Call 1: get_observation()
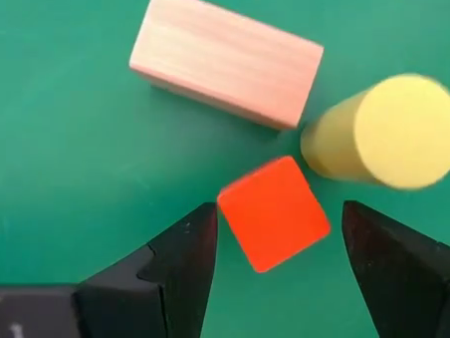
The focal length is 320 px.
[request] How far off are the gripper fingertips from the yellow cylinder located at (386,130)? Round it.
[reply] 5 cm
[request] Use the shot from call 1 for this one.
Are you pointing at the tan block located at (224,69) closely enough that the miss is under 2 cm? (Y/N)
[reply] N
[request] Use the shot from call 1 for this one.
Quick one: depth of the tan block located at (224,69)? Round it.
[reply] 10 cm
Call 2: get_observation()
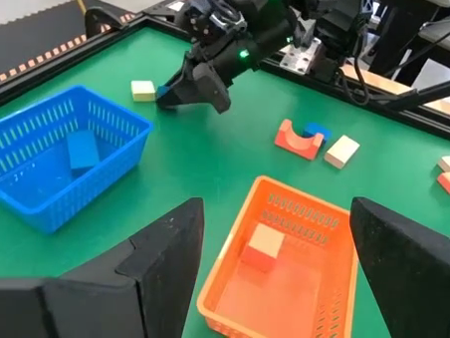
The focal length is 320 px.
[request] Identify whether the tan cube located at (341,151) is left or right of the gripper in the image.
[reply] right
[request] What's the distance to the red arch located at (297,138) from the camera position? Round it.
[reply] 46 cm
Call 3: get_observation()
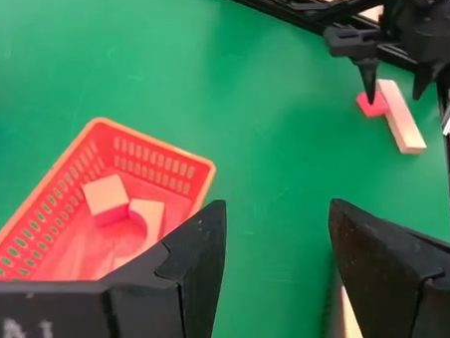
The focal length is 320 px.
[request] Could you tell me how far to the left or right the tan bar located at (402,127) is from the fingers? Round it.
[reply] right by 19 cm
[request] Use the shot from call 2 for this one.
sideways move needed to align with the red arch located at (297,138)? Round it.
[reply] right by 6 cm
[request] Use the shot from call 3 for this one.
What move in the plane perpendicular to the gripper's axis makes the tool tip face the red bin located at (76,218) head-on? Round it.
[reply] left by 16 cm / down by 8 cm
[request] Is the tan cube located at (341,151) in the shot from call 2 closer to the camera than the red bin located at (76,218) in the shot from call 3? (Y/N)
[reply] N
